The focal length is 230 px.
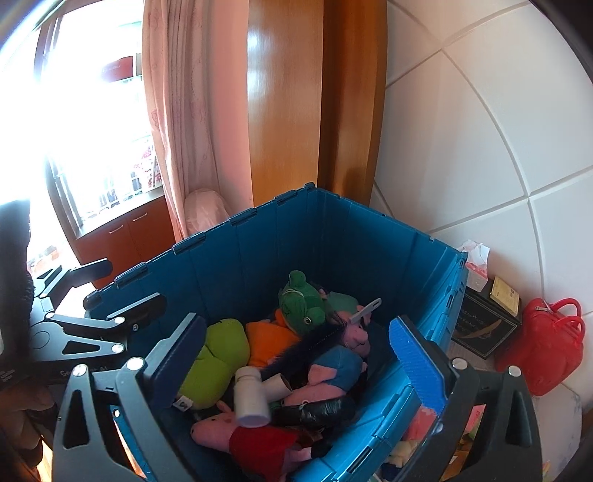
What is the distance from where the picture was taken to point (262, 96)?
22.73 inches

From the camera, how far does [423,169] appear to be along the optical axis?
0.518 meters

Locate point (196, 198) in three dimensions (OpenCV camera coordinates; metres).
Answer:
(-0.558, -0.293, 1.165)

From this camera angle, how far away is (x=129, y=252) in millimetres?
1121

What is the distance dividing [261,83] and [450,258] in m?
0.692

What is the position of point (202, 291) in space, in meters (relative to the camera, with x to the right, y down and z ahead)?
(-0.181, 0.079, 0.408)

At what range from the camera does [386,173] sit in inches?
23.70

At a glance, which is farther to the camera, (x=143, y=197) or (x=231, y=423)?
(x=143, y=197)

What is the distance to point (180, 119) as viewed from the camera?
910 millimetres

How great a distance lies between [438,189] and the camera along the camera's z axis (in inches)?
20.19

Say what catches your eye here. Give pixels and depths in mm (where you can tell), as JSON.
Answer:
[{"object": "white bottle", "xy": [250, 399], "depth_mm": 299}, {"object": "red dress", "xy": [259, 441], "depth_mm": 240}, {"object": "red bag", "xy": [549, 345]}, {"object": "black wrapped roll", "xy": [319, 410], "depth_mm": 273}, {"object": "blue container", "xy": [334, 241], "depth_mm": 579}, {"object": "dark box", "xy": [482, 326], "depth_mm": 427}]

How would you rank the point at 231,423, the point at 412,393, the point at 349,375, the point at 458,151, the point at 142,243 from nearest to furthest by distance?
the point at 412,393
the point at 231,423
the point at 349,375
the point at 458,151
the point at 142,243

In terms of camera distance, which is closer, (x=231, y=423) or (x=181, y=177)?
(x=231, y=423)

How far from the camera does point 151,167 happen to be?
1.267m

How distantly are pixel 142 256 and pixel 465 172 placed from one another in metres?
1.618

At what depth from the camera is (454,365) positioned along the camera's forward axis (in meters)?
0.067

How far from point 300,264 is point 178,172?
2.807 ft

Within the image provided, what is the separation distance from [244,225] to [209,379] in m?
0.302
